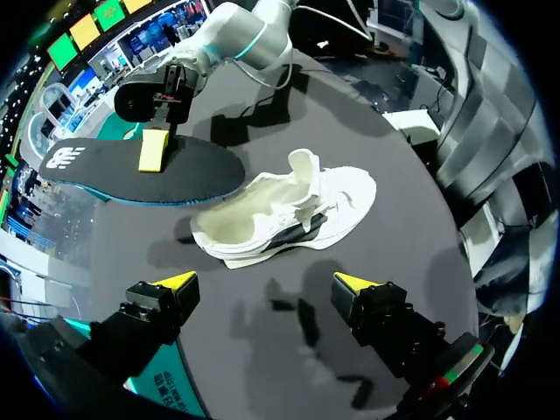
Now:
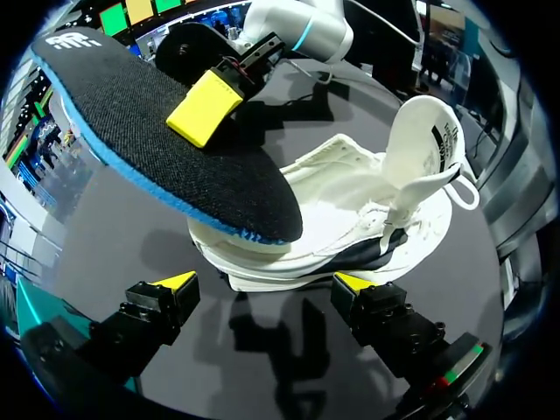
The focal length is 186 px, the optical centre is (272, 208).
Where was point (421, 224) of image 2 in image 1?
[340, 208]
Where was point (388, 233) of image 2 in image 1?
[306, 219]
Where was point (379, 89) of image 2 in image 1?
[331, 75]
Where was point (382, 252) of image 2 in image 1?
[307, 230]
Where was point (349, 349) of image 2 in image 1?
[309, 295]
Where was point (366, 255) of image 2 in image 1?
[293, 235]
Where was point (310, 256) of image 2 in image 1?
[258, 240]
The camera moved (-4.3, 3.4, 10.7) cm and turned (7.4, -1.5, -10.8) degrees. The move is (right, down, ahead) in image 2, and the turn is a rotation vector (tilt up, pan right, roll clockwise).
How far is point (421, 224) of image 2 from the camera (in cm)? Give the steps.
Match in image 1: (340, 208)
Lens distortion: too large to triangulate
Depth by eye ~ 13.1 cm
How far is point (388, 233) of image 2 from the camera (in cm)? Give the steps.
Match in image 1: (306, 219)
Lens distortion: too large to triangulate
Depth by eye ~ 12.1 cm
